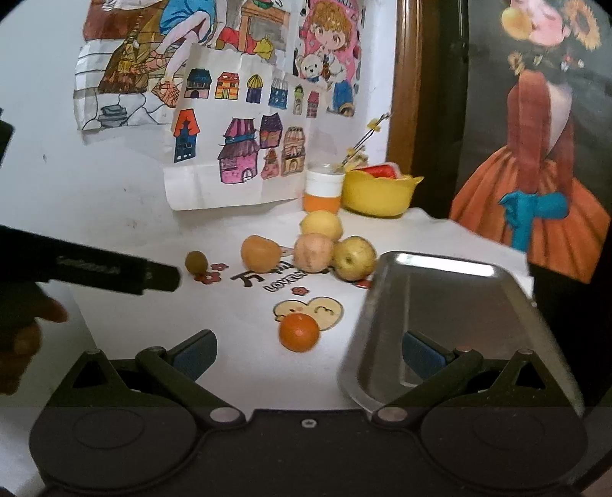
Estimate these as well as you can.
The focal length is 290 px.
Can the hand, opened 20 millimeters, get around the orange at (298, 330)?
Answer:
Nope
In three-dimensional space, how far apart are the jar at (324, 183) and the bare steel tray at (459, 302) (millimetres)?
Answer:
369 millimeters
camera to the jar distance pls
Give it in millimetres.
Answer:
569 millimeters
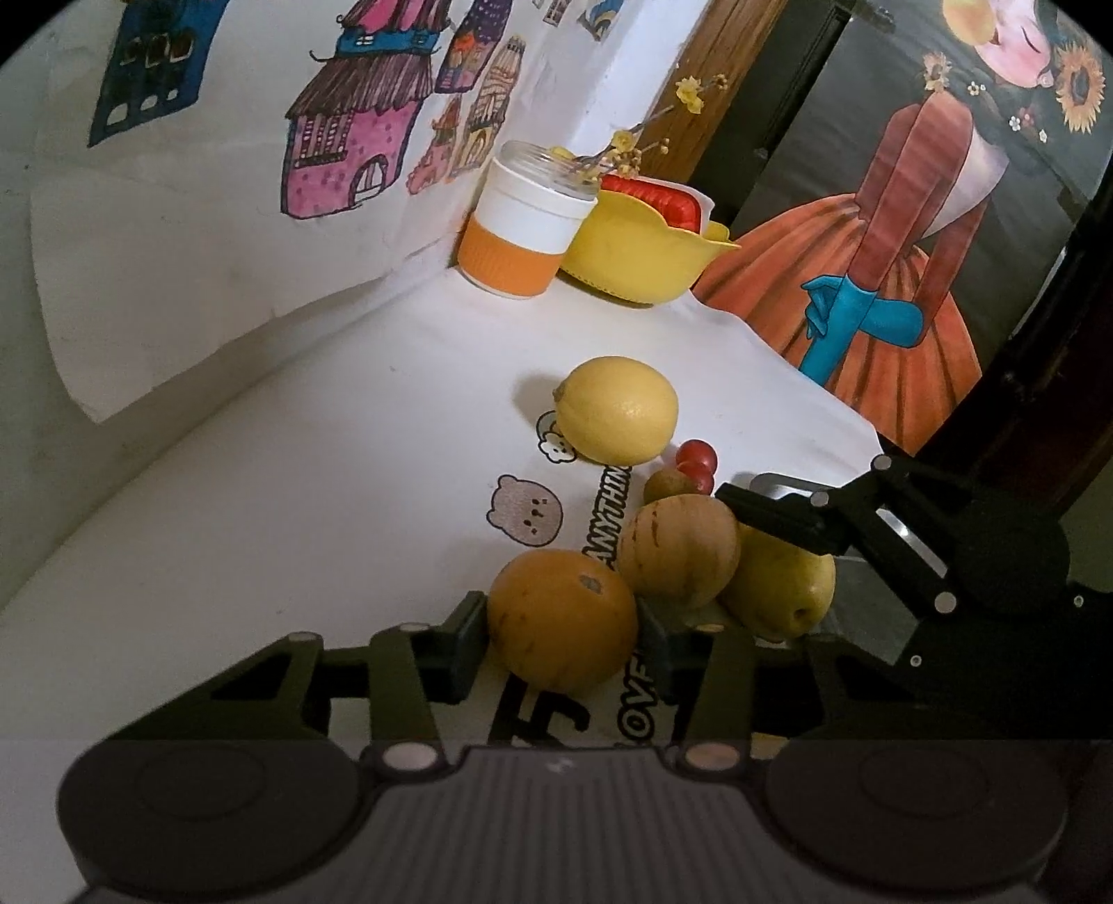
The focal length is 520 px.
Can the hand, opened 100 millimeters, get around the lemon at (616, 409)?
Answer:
Yep
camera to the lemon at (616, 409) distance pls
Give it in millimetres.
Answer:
235 millimeters
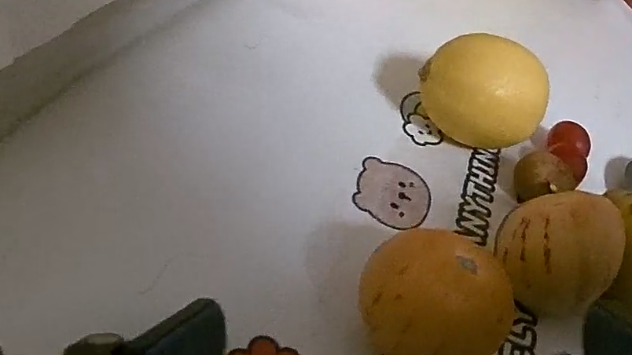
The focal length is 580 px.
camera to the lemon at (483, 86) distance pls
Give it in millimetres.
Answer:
254 millimeters
